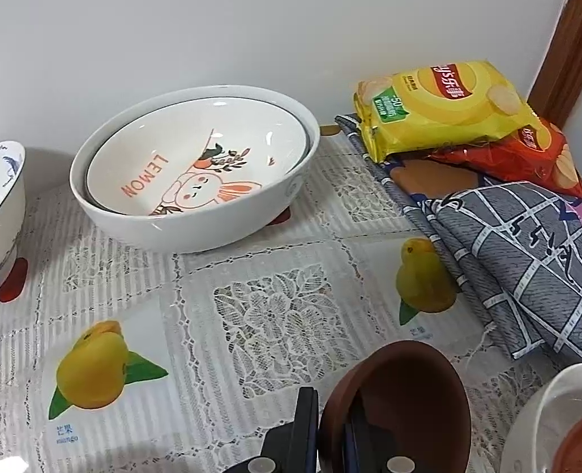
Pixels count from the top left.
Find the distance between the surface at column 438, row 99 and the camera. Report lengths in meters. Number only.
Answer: 0.305
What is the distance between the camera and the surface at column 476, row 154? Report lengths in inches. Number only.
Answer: 13.0
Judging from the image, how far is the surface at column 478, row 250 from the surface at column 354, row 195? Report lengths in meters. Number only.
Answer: 0.129
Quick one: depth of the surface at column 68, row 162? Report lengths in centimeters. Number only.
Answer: 31.9
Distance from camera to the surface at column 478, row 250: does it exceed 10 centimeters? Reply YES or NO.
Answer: YES
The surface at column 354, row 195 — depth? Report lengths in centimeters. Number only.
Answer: 31.5
